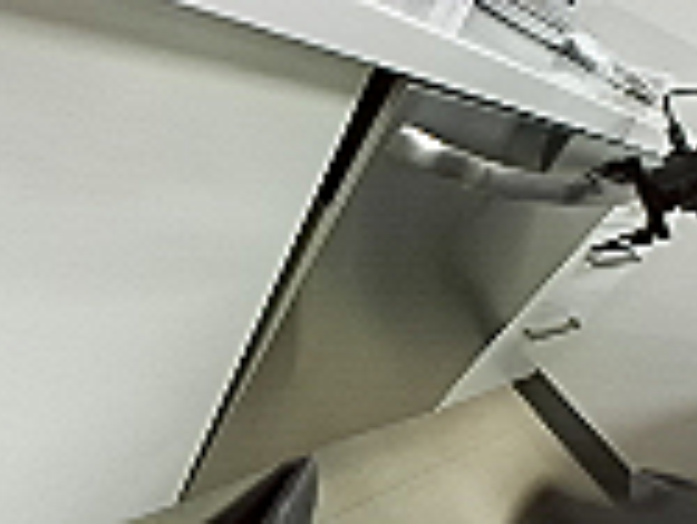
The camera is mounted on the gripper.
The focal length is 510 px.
What is the depth value of the point at (x=259, y=225)?
Options: 48.4 cm | 70.8 cm
=> 48.4 cm
Estimate the camera's range to the point at (x=348, y=30).
Options: 8.1 cm | 17.0 cm | 35.7 cm | 75.0 cm
=> 35.7 cm
Work out how far the point at (x=192, y=415) is from the camera's viewpoint.
Options: 24.5 cm | 40.7 cm | 67.8 cm | 14.7 cm
=> 67.8 cm
Determine the distance from the point at (x=621, y=376) to the point at (x=342, y=197).
Options: 117.1 cm | 35.1 cm | 213.9 cm | 64.1 cm
=> 117.1 cm
